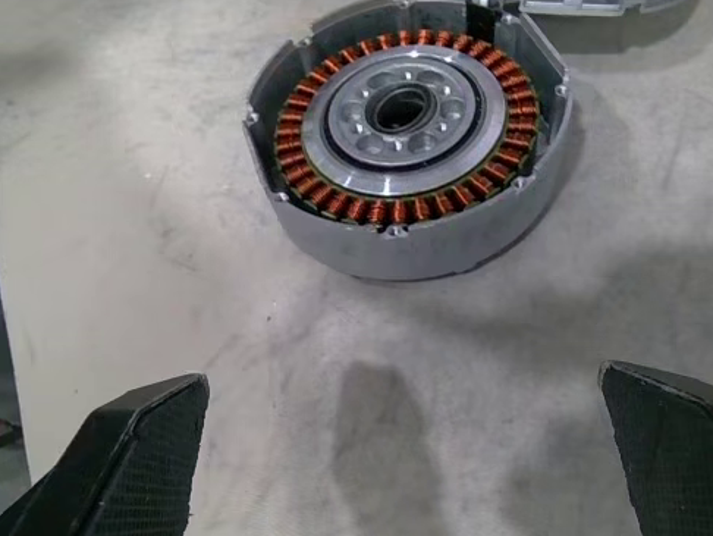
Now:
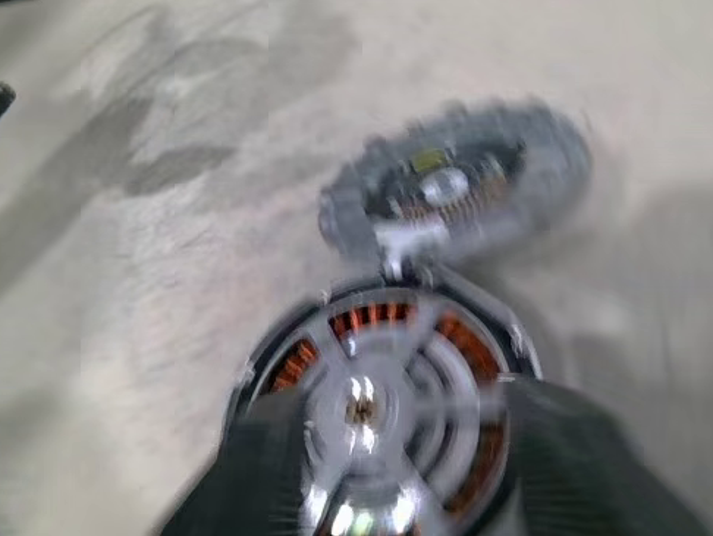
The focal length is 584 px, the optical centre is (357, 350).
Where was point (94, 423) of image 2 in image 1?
[112, 81]
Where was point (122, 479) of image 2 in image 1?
[123, 133]
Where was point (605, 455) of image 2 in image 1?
on the gripper
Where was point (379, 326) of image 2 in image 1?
[431, 46]
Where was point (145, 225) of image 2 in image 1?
out of view
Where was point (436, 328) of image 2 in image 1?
[483, 62]
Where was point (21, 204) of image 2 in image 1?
out of view
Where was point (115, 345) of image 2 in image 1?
[157, 22]
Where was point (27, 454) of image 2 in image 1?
[33, 89]
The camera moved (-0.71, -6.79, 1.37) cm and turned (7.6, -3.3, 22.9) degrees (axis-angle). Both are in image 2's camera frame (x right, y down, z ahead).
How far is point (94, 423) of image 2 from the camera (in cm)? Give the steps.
Match in image 1: (112, 81)
Lens distortion: small
Corrected for the turn = (112, 81) rotated by (-7.6, 3.3, -22.9) degrees = (94, 274)
Disparity in y = 274 - 423 = -149 px
Pixels from centre = 274 - 350 = -76 px
Depth = (focal length * move down - pixels from centre * move ahead) / disparity = (584 * (-6.79) - (-76) * 1.37) / (-149) = (-3965.36 - (-104.12)) / (-149) = -3861.24 / (-149) = 25.9 cm
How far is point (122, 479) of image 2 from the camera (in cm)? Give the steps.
Match in image 1: (123, 133)
Lens distortion: small
Corrected for the turn = (123, 133) rotated by (-7.6, 3.3, -22.9) degrees = (119, 314)
Disparity in y = 314 - 479 = -165 px
Pixels from centre = 314 - 350 = -36 px
Depth = (focal length * move down - pixels from centre * move ahead) / disparity = (584 * (-6.79) - (-36) * 1.37) / (-165) = (-3965.36 - (-49.32)) / (-165) = -3916.04 / (-165) = 23.7 cm
